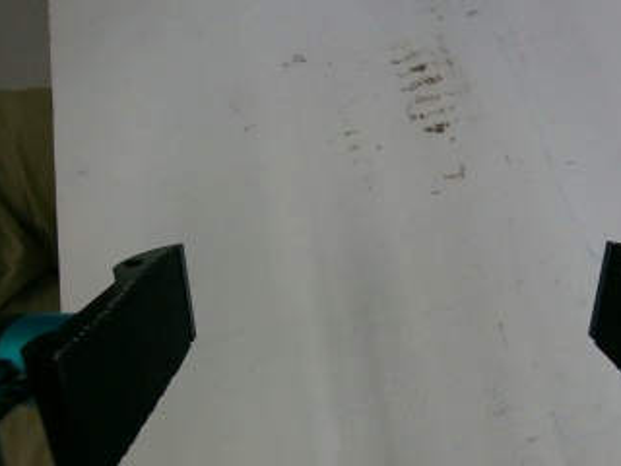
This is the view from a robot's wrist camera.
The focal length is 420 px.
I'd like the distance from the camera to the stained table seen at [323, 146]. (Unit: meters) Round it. 0.26
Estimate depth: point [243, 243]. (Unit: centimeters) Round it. 25
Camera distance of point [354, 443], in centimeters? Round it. 22
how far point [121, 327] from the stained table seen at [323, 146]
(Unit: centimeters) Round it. 21
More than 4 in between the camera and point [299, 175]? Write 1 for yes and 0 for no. 1
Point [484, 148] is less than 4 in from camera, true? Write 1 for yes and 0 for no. 0
